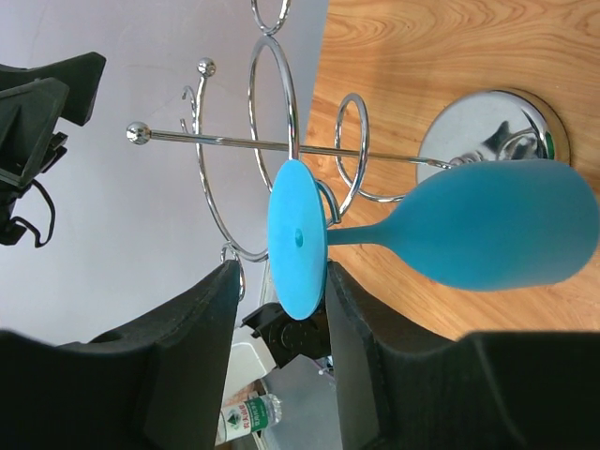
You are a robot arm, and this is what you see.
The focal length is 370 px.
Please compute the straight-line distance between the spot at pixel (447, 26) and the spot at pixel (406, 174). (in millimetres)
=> approximately 162 mm
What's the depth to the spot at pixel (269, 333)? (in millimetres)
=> approximately 462 mm
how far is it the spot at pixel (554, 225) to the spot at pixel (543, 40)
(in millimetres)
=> approximately 197 mm
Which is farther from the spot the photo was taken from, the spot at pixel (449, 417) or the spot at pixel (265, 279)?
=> the spot at pixel (265, 279)
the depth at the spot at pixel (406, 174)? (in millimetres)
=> approximately 440 mm
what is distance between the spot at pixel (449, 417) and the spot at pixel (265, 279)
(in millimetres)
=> approximately 790 mm
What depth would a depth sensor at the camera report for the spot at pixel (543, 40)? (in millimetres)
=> approximately 297 mm
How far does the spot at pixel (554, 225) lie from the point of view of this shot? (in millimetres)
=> approximately 191 mm
